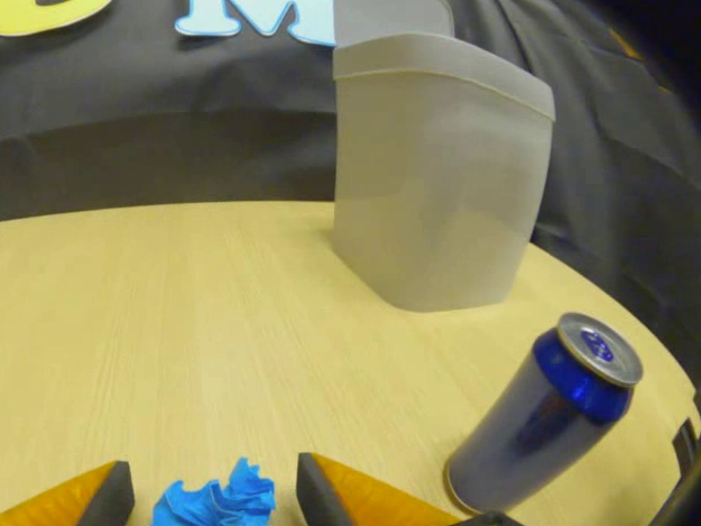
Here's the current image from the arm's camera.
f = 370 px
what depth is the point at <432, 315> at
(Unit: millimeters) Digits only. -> 405
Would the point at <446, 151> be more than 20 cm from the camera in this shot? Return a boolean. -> true
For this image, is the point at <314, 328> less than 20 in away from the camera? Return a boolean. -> true
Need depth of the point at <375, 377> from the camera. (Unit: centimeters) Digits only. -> 28.7
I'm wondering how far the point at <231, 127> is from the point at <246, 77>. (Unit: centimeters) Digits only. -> 12.2
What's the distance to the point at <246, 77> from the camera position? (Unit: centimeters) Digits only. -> 60.0
